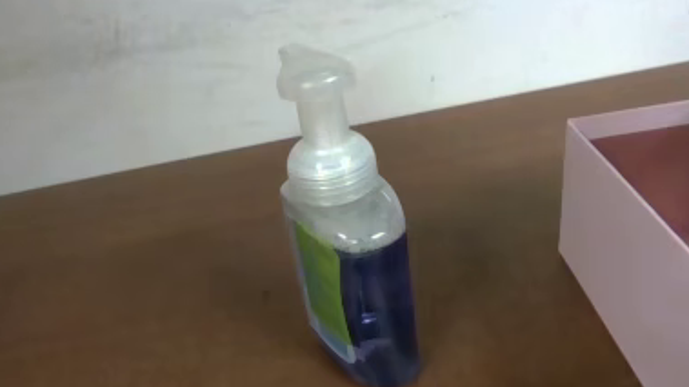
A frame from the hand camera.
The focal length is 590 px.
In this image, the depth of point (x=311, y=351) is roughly 348 mm.
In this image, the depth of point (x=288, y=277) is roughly 418 mm.
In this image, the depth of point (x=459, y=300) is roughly 369 mm.
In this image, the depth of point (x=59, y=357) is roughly 379 mm.
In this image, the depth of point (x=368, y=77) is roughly 611 mm.
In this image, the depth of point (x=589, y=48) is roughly 625 mm.
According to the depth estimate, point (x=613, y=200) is 301 mm from the camera.
